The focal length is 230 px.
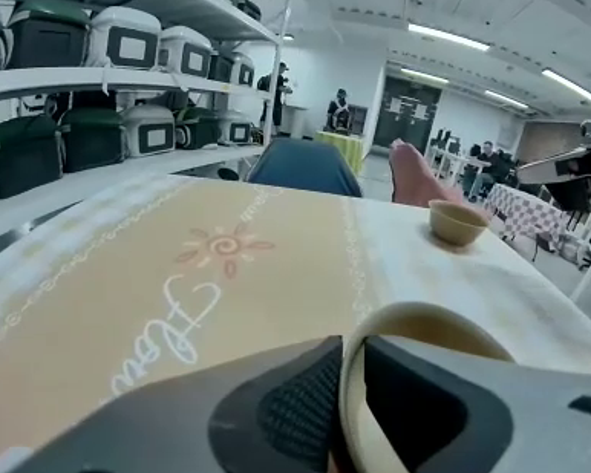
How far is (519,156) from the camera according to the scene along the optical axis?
3567 millimetres

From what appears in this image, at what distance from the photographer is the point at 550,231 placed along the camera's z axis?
1502 millimetres

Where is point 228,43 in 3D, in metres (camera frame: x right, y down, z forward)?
(-0.633, -1.558, 1.600)

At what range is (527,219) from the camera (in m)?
1.575

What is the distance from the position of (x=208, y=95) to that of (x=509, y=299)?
239.1cm

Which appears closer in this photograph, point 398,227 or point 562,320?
point 562,320

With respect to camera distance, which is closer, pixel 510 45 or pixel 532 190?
pixel 510 45

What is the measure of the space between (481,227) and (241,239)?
360 mm

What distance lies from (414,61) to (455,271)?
5661 millimetres

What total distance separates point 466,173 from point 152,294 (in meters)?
5.334

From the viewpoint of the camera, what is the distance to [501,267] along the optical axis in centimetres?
27.3

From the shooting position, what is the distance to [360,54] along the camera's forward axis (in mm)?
3767

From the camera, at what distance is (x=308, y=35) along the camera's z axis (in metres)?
3.981

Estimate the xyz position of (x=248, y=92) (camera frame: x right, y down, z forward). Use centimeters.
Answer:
(-34.8, -94.5, 142.1)

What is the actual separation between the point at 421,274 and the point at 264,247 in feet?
0.654

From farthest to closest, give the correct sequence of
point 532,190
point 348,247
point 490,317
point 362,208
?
point 532,190 → point 362,208 → point 348,247 → point 490,317

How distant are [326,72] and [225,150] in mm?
3995

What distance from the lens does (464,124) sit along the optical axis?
12.724 ft

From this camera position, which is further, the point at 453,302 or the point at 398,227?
the point at 398,227

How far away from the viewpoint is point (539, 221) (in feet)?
4.984

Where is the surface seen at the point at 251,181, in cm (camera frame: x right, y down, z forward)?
(-15.2, -18.6, 79.3)

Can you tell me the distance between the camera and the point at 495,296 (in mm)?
217

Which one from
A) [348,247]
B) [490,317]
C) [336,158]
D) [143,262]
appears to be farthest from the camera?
[336,158]
